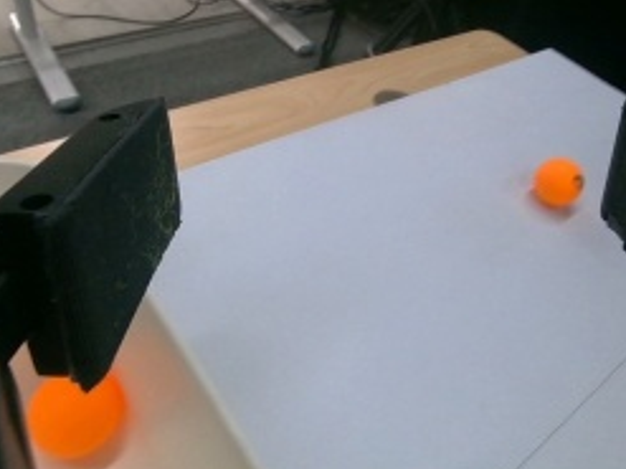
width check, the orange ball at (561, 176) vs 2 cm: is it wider yes
